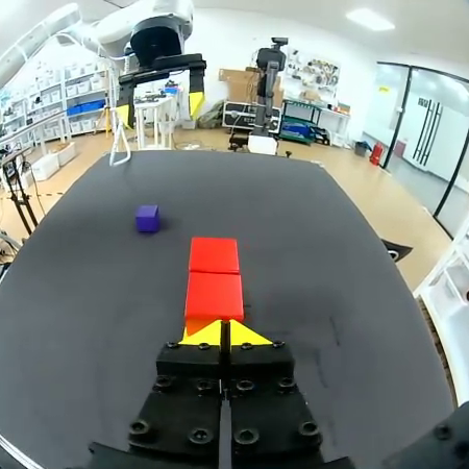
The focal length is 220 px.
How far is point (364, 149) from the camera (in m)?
3.74
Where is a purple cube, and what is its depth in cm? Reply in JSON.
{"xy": [147, 218], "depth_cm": 30.7}
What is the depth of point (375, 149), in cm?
348.4
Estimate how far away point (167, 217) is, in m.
0.35
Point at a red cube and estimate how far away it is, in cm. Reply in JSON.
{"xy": [212, 254], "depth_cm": 13.9}
